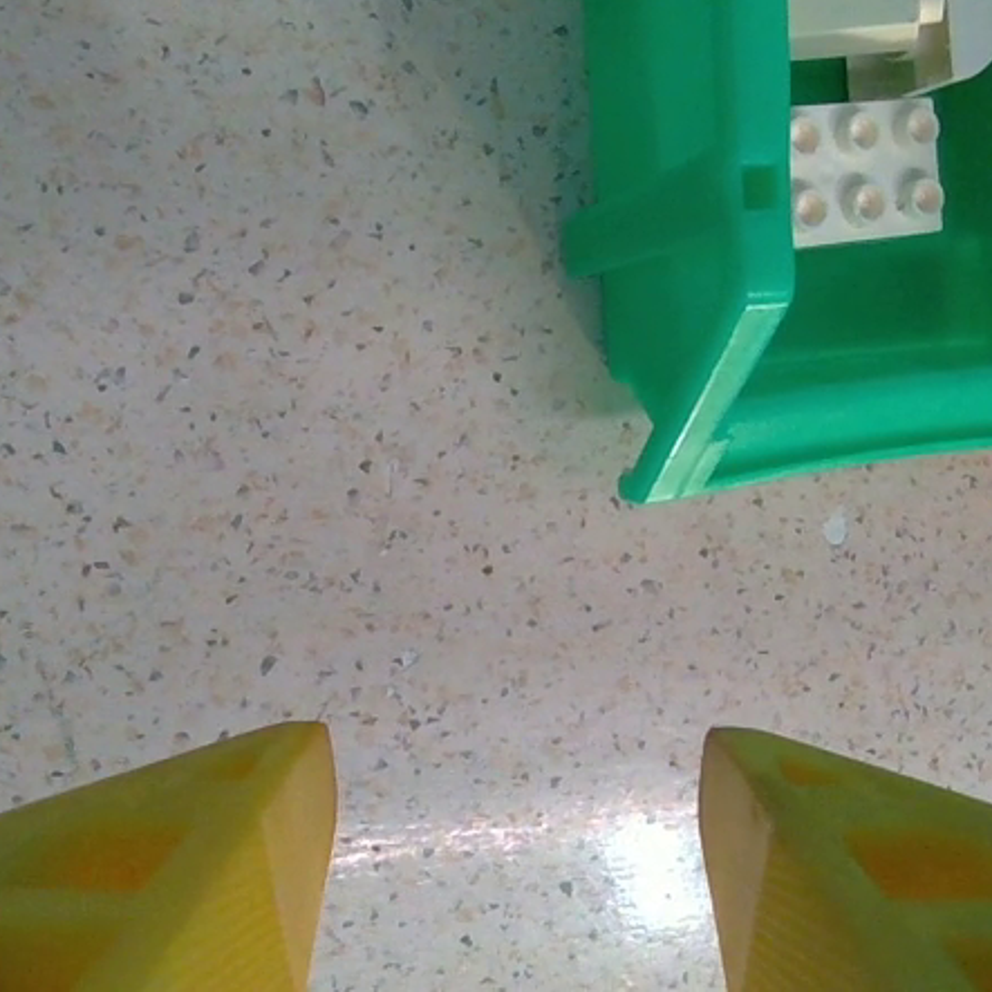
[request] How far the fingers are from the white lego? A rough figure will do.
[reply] approximately 17 cm
